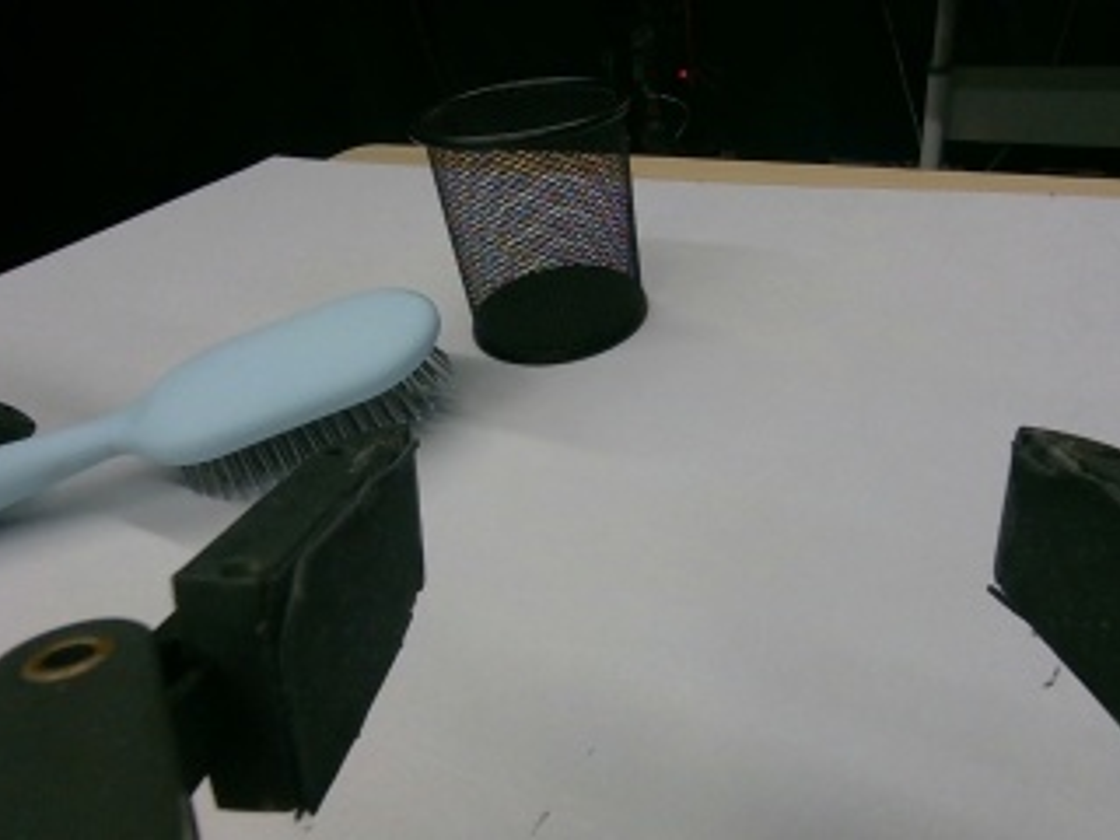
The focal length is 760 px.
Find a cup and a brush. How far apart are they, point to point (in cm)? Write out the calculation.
Cup: at (523, 138), depth ≈ 27.0 cm
Brush: at (330, 376), depth ≈ 26.5 cm
Gap in the image plane ≈ 10.8 cm
Depth gap = 27.0 − 26.5 = 0.5 cm
Total distance = √(gap in the image plane² + depth gap²) = √(10.8² + 0.5²) = 10.8 cm
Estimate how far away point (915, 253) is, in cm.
36.9
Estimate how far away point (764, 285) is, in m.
0.362
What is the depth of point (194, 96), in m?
1.272
